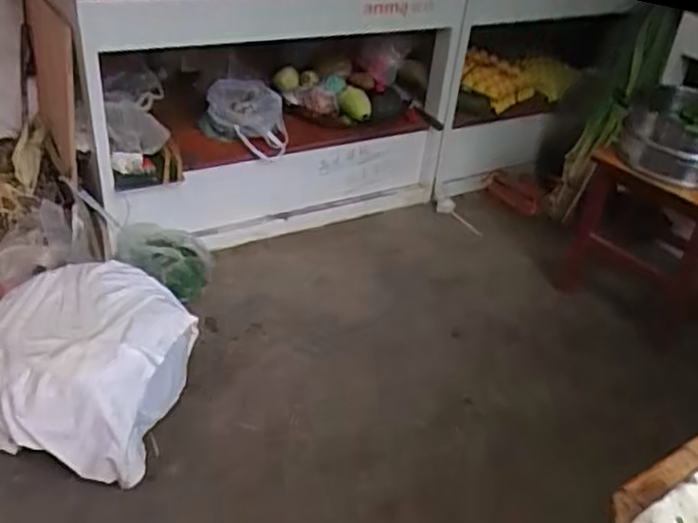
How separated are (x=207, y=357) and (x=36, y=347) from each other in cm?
47.3

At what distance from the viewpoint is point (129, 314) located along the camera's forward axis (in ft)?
4.211

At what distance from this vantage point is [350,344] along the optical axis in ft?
5.491

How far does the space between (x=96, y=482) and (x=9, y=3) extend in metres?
1.024

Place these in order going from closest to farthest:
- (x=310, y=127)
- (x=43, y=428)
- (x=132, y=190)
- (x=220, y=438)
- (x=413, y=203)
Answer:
(x=43, y=428), (x=220, y=438), (x=132, y=190), (x=310, y=127), (x=413, y=203)

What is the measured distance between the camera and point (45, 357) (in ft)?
3.887

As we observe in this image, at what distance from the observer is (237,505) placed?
1.291 metres

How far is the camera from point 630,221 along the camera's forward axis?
1.970m

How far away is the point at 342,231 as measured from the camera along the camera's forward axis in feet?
6.603

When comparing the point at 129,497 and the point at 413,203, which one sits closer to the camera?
the point at 129,497

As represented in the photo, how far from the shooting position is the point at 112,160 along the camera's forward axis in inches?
60.65

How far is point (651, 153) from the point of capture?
5.401 feet

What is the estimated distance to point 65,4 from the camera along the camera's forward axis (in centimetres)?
128.7

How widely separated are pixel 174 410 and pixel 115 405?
0.249 meters

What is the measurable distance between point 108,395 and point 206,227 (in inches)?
29.52

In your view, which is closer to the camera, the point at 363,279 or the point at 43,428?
the point at 43,428

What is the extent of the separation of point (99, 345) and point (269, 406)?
42.1 cm

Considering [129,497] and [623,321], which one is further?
[623,321]

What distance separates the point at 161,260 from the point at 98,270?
0.325 m

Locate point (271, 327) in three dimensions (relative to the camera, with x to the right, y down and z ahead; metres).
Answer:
(-0.186, 0.159, 1.651)

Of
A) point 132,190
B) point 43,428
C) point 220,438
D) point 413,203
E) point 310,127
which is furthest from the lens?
point 413,203

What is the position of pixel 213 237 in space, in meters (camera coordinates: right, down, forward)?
(-0.377, -0.068, 1.923)

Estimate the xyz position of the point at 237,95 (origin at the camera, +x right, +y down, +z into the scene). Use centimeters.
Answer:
(-31.0, -46.4, 191.4)
